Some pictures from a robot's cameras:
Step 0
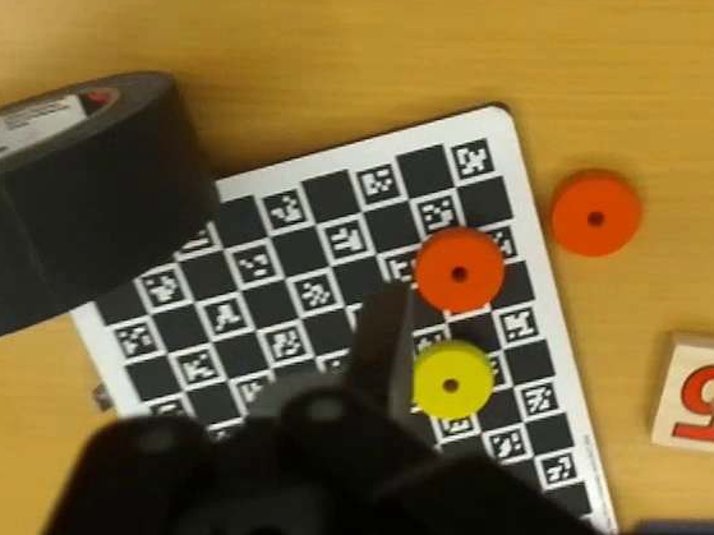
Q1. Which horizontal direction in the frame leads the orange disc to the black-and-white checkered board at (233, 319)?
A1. left

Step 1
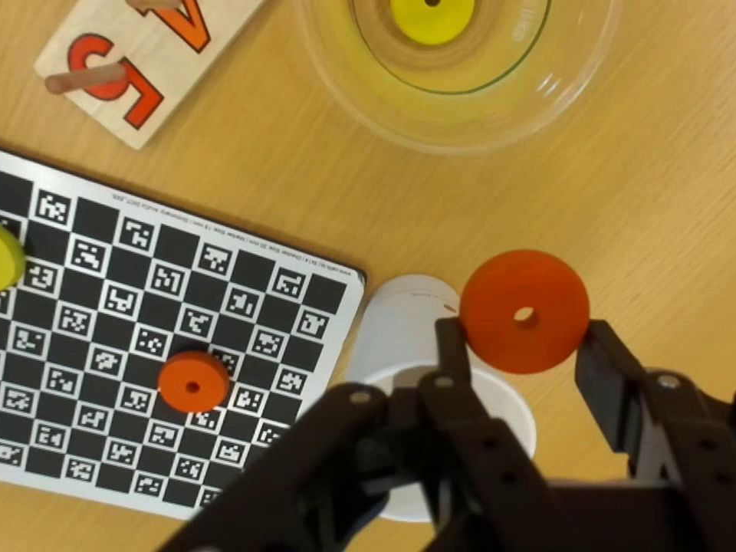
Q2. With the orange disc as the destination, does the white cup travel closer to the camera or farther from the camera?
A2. closer

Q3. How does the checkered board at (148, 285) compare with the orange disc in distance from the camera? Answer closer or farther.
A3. farther

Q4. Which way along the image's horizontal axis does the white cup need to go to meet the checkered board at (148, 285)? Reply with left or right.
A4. left

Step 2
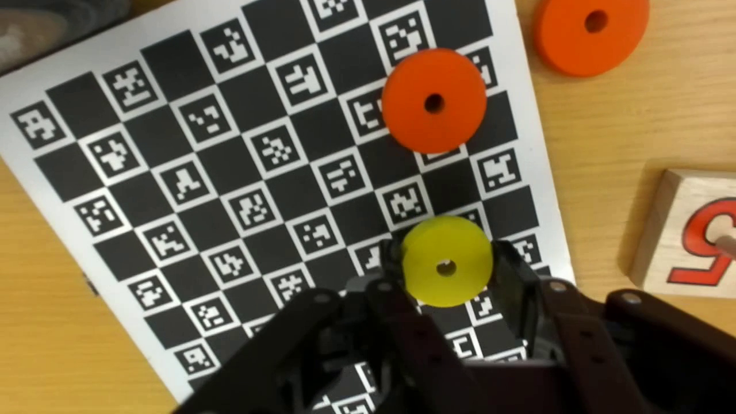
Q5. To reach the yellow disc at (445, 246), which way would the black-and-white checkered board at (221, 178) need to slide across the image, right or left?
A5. right

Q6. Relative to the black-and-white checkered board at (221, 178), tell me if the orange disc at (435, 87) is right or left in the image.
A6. right

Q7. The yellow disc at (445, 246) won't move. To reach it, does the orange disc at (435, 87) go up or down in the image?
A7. down

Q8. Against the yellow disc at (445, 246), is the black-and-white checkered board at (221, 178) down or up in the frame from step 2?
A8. up

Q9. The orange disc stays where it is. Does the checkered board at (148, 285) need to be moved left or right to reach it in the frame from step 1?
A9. right

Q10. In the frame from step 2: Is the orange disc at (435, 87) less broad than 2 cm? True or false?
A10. false

